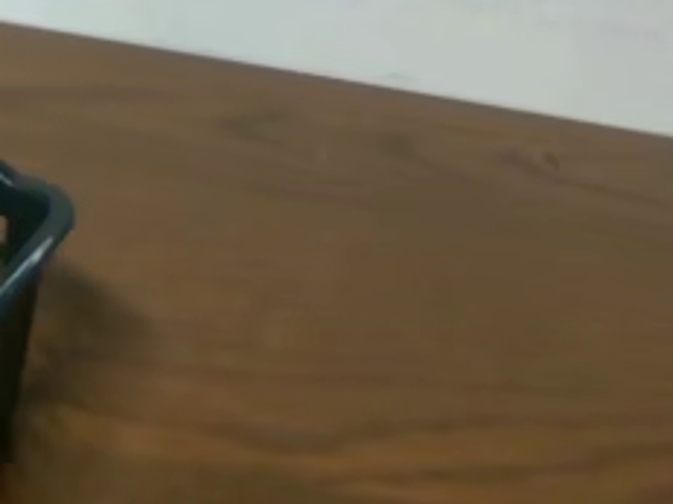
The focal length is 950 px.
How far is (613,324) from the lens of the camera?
1.467ft

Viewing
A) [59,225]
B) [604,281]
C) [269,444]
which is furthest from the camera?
[604,281]

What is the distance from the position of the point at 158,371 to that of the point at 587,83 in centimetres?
38.6

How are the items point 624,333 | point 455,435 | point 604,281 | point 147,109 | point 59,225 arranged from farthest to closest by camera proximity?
point 147,109
point 604,281
point 624,333
point 455,435
point 59,225

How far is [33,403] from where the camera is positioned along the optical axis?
333mm

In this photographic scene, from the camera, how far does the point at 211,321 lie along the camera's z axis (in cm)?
39.0

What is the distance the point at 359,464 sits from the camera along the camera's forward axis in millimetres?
342

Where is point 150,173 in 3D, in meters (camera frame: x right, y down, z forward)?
(-0.096, -0.040, 0.477)

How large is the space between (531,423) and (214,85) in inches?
11.88

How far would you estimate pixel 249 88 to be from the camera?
0.583m

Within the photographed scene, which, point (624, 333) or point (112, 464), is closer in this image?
point (112, 464)

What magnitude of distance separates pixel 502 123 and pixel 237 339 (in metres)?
0.293

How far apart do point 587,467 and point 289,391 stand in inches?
4.50

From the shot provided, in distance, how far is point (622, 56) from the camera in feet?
2.023

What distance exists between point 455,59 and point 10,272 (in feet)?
1.374

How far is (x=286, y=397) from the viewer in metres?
0.363

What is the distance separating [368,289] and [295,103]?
18.6 centimetres

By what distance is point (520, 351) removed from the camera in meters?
0.415

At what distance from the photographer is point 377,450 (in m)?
0.350

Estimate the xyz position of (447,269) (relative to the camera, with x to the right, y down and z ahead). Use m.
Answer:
(0.052, 0.008, 0.456)

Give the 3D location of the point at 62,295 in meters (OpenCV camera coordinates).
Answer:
(-0.113, 0.018, 0.385)

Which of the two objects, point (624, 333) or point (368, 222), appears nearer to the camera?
point (624, 333)

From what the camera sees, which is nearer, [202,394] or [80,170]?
[202,394]
